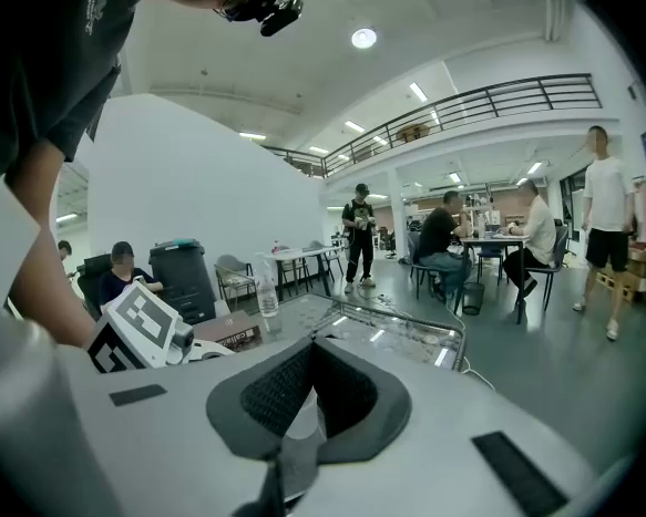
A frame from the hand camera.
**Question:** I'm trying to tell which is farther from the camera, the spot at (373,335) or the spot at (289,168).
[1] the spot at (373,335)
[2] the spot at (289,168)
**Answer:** [2] the spot at (289,168)

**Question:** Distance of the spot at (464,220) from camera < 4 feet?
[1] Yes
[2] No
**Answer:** [2] No

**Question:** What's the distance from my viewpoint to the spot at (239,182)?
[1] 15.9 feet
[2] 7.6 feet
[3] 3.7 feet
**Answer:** [2] 7.6 feet

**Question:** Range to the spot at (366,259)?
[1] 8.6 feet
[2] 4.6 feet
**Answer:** [1] 8.6 feet

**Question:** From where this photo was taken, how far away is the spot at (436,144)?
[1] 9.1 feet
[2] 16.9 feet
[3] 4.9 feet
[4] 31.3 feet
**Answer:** [1] 9.1 feet

